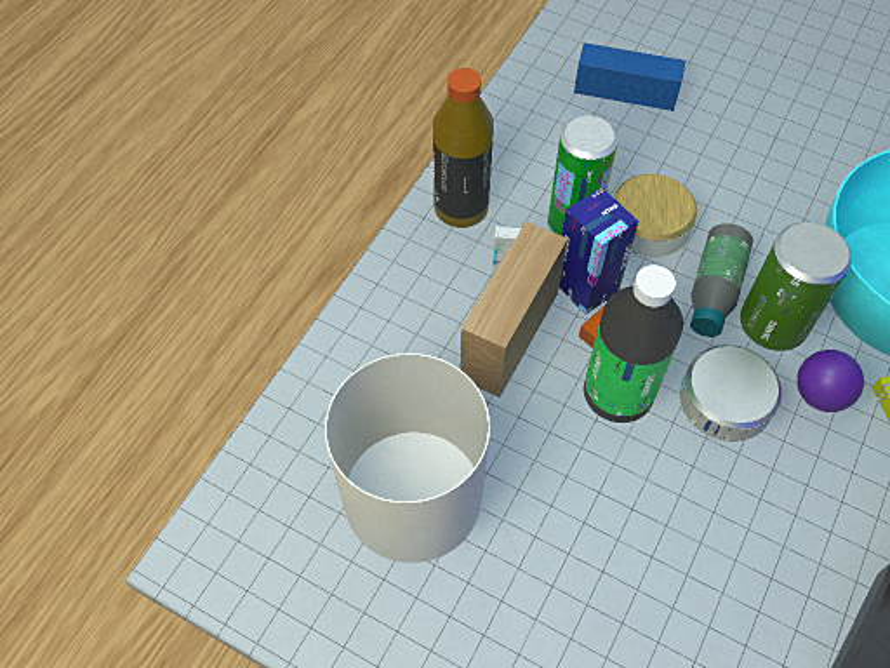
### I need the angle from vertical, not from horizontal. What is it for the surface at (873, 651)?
about 90°

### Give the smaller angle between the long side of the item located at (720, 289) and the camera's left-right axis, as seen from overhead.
about 70°

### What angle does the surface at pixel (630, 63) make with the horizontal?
about 2°

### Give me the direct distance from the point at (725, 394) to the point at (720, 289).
about 11 cm

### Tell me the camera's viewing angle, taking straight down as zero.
about 31°

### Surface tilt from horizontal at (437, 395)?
about 90°

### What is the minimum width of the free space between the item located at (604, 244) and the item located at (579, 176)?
about 2 cm

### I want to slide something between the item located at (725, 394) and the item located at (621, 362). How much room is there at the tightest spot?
about 2 cm

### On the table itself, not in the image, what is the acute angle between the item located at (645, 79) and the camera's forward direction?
about 76°

